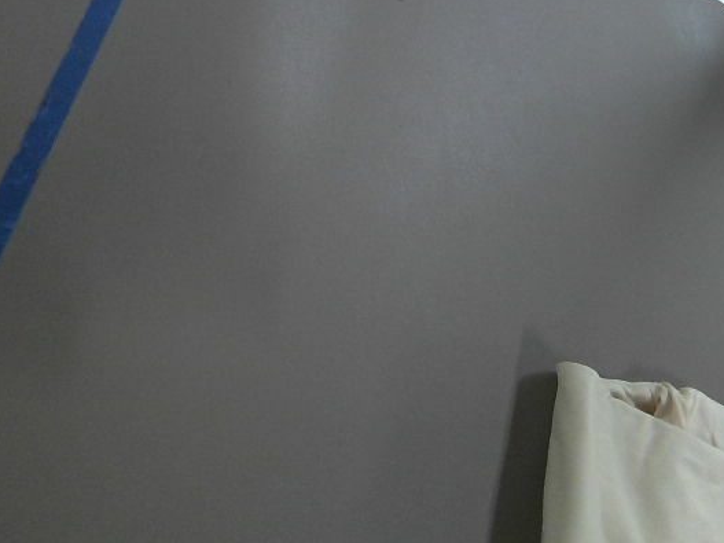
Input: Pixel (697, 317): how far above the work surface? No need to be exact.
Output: 0.00m
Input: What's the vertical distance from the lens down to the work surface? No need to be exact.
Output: 0.25m
